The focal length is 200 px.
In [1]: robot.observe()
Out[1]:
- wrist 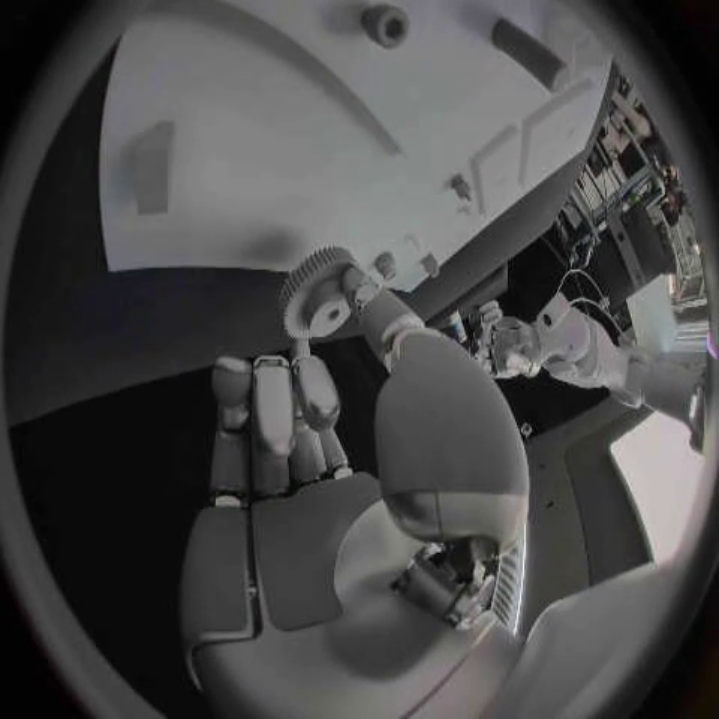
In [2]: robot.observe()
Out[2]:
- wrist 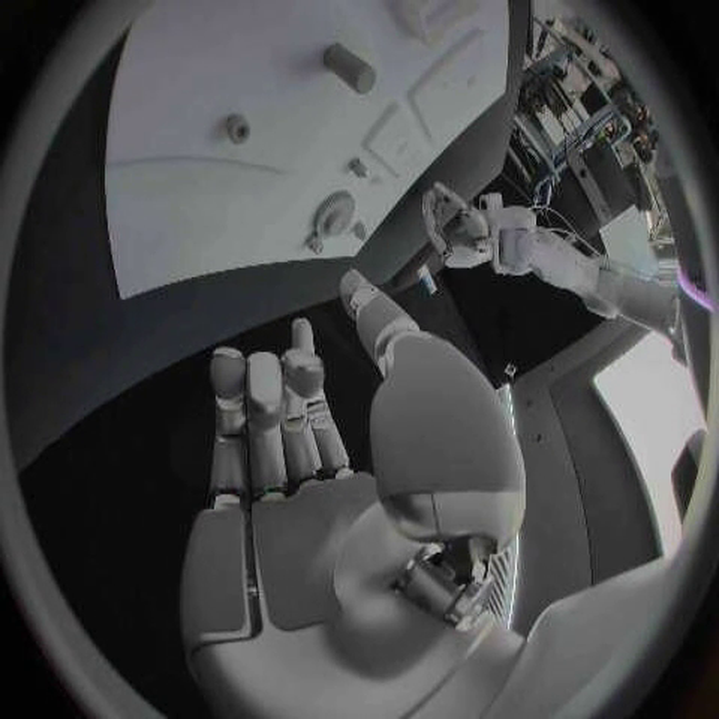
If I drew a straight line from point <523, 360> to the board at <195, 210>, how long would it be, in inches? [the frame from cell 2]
137.1 inches
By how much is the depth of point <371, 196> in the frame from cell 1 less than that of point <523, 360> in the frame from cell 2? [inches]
88.6 inches
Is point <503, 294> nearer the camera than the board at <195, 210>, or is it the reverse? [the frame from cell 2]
the board at <195, 210>
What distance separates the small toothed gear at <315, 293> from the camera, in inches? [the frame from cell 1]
4.7 inches
